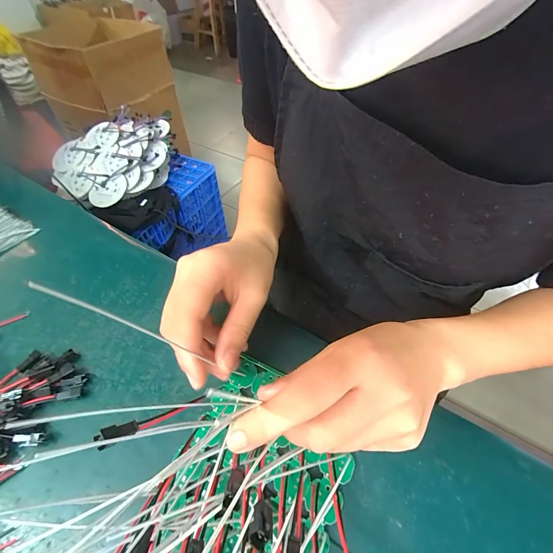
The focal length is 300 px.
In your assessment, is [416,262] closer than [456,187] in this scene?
No

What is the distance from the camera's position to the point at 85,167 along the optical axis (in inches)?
35.77

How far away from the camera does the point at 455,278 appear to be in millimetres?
248

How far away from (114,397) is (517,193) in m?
0.309

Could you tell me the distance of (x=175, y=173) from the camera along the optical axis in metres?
1.042

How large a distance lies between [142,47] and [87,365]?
4.918 ft

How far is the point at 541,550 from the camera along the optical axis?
6.83 inches

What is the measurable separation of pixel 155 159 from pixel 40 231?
67.1 centimetres

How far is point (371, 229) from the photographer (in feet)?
0.822

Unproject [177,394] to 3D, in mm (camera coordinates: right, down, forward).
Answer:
(-78, 93, 233)

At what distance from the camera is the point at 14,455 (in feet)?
0.675

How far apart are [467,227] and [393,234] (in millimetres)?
51

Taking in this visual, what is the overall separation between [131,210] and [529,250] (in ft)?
2.933

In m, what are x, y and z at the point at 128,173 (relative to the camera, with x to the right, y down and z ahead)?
(-0.438, -0.305, 0.873)

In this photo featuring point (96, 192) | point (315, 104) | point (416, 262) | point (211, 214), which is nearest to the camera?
point (315, 104)

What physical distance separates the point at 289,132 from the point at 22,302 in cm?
30.0

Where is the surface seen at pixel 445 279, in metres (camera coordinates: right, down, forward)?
(0.142, 0.003, 0.250)

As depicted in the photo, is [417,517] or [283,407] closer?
[283,407]

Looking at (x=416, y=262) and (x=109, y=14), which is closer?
(x=416, y=262)

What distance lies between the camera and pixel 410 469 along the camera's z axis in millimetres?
198

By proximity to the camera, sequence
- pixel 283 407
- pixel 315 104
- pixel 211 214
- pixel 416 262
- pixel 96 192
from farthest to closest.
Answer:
pixel 211 214
pixel 96 192
pixel 416 262
pixel 315 104
pixel 283 407

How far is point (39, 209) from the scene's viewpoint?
39.4cm

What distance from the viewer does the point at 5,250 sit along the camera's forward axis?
1.082 ft
